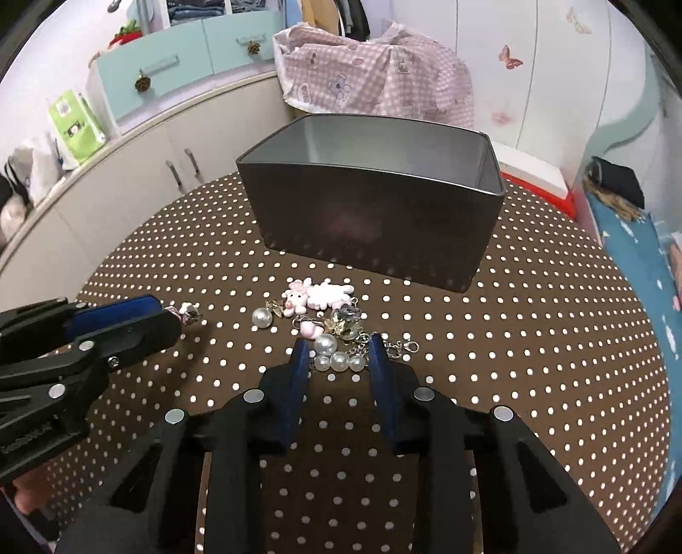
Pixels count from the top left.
Query: If I'm looking through this camera, how far away is the dark metal tin seen at (375, 222)? Answer in a sentence.
Result: Seen from the camera, the dark metal tin seen at (375, 222) lies at a depth of 0.130 m.
Query: Camera-wise, the worktop seen at (533, 362) or pixel (406, 163), which is closer? Answer in a sentence.
Result: Of the worktop seen at (533, 362) and pixel (406, 163), nearest the camera position is the worktop seen at (533, 362).
Query: Say the depth of pixel (540, 319). Answer in a sentence.
Result: The z-distance from the camera to pixel (540, 319) is 0.125 m.
Query: Not the pixel distance, the real one: how far is the worktop seen at (533, 362) from pixel (406, 163)? Answer in a sentence.
Result: The distance separating the worktop seen at (533, 362) and pixel (406, 163) is roughly 0.166 m.
Query: Which is the far one, pixel (512, 397) or pixel (240, 116)? Answer in a sentence.
Result: Of pixel (512, 397) and pixel (240, 116), the one sitting further away is pixel (240, 116).
Query: Depth to pixel (434, 400), please. Answer in a sentence.
Result: The distance from the camera to pixel (434, 400) comes out to 0.072 m.
